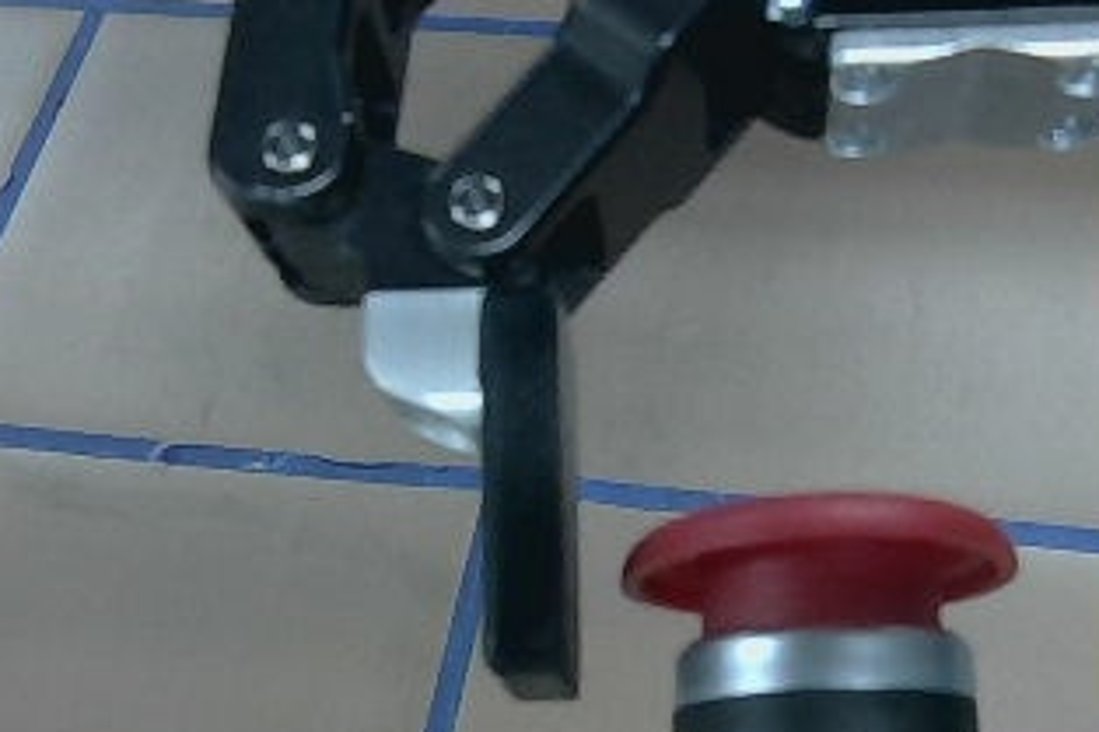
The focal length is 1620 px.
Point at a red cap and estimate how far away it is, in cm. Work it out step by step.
Position in the image: (834, 558)
Endpoints: (624, 570), (1015, 557)
Size in pixels = sqrt((1015 - 624)^2 + (570 - 557)^2) = 391 px
Physical size ≈ 3.6 cm
Depth = focal length * physical size / size in pixels = 1620 * 3.6 / 391 = 14.9 cm
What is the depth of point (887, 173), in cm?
67.6
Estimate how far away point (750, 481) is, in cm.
60.2
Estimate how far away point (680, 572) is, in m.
0.150
